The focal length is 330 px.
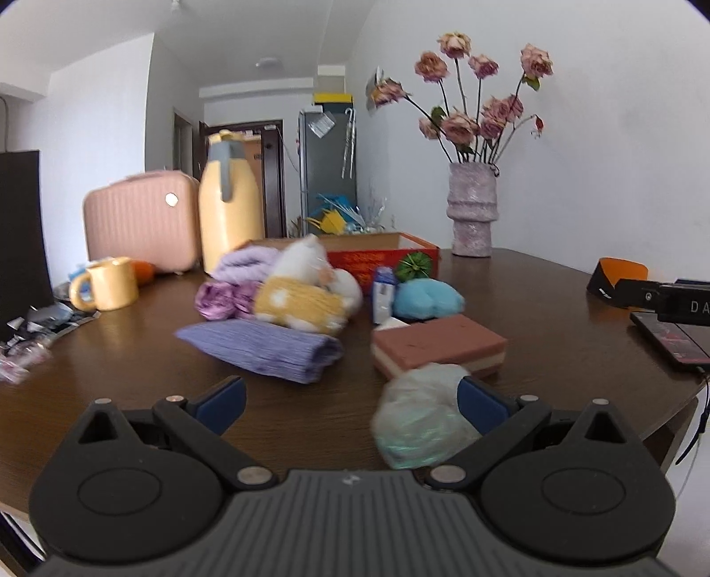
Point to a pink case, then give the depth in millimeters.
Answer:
(140, 222), 636 millimeters

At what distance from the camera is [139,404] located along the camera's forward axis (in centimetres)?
22.8

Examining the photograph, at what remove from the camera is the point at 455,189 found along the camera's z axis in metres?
0.780

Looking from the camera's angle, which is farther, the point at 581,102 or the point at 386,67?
the point at 386,67

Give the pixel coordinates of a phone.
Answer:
[670, 340]

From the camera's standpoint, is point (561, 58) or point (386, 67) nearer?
point (561, 58)

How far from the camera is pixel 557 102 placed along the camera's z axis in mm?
623

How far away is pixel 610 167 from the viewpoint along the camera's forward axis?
518mm

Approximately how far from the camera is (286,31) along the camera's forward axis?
249.2cm

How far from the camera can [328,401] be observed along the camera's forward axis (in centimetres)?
24.6

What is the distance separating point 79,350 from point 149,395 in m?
0.191

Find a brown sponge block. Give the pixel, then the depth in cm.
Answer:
[439, 344], 26.3 cm

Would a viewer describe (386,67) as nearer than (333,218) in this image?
Yes

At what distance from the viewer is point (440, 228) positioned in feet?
4.916

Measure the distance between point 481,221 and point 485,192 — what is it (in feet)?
0.247

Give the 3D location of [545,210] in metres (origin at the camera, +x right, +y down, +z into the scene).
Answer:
(0.523, -0.234, 0.774)

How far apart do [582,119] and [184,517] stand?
89.4 cm

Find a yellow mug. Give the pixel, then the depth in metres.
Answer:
[109,284], 0.462 metres

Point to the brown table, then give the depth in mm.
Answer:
(533,284), 548 mm

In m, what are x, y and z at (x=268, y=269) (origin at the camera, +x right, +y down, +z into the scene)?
(-0.102, -0.033, 0.391)

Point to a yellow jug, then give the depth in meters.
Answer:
(229, 209), 0.640 meters

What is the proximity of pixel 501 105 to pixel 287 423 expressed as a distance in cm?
74.5

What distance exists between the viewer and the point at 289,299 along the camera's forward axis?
32.8 cm
